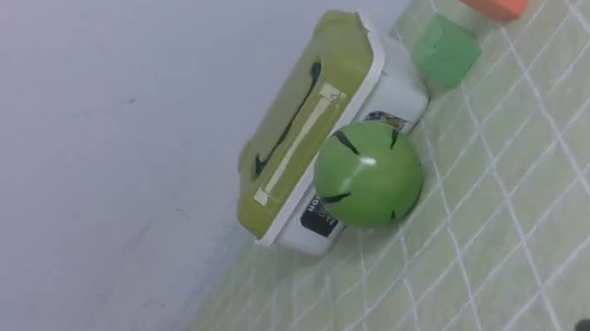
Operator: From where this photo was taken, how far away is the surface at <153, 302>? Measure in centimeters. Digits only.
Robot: 99.2
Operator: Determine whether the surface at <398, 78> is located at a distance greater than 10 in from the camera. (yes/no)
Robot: Yes
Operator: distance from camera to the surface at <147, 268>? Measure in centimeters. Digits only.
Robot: 96.6
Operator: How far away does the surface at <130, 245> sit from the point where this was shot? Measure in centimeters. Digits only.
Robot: 94.7
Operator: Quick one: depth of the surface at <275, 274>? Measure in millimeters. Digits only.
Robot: 803
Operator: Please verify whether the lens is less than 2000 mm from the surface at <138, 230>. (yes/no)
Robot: Yes
